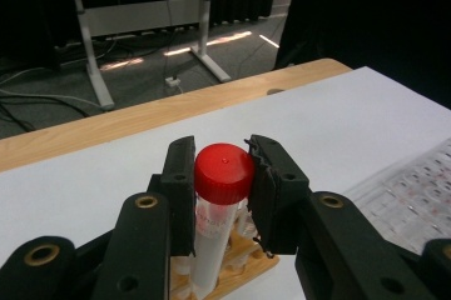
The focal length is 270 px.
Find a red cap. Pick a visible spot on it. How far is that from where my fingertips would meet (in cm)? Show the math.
Where the fingertips would meet: at (219, 168), depth ≈ 11.4 cm
Red cap: at (223, 163), depth ≈ 8.7 cm
Forward = object depth - fingertip depth = 8.7 - 11.4 = -2.7 cm
Right of the fingertips ≈ -0.1 cm
Down from the fingertips ≈ -0.4 cm
Distance = √(forward² + right² + down²) = √((-2.7)² + (-0.1)² + (-0.4)²) = 2.7 cm
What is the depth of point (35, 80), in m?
1.64
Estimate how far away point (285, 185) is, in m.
0.07
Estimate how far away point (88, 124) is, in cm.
46.3
